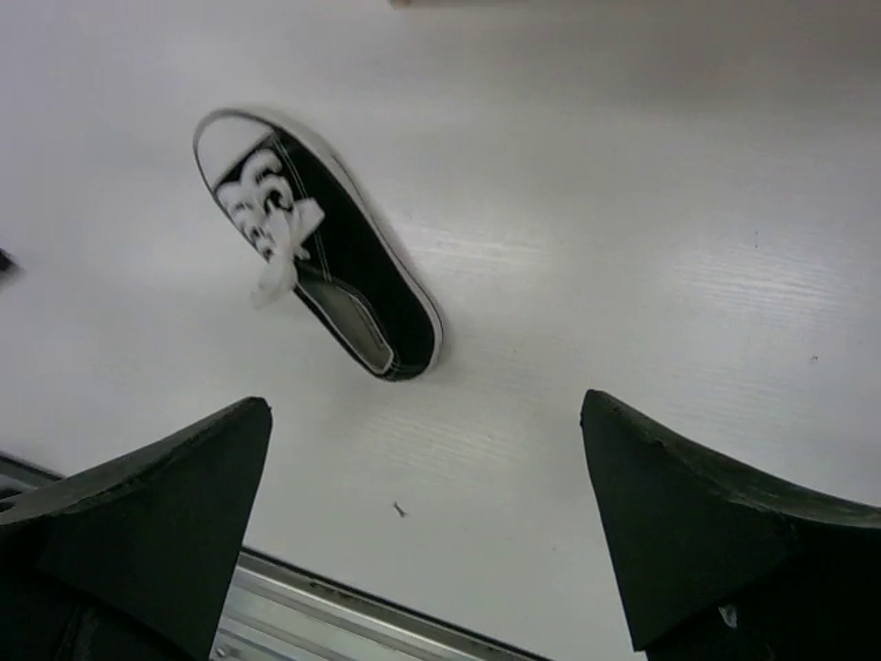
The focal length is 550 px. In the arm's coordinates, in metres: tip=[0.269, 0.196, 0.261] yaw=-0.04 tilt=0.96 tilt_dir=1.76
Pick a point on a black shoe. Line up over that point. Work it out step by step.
Black shoe: at (277, 179)
Where the gripper would land: (544, 377)
Offset right in the picture ≈ -0.176 m
Offset up in the picture ≈ 0.141 m
Picture right, in the arm's axes = (cos(yaw), sin(yaw)) = (cos(-0.04), sin(-0.04)) = (0.999, -0.040)
Picture up, in the arm's axes = (-sin(yaw), cos(yaw)) = (0.040, 0.999)
Move = offset right × picture right + offset up × picture up = -0.176 × (0.999, -0.040) + 0.141 × (0.040, 0.999) = (-0.170, 0.148) m
New position = tip + move = (0.269, 0.196) + (-0.170, 0.148) = (0.099, 0.344) m
Length of the move = √((-0.170)² + 0.148²) = 0.225 m
Lined up to begin with (within 0.02 m)? 0.225 ≥ 0.02, so no
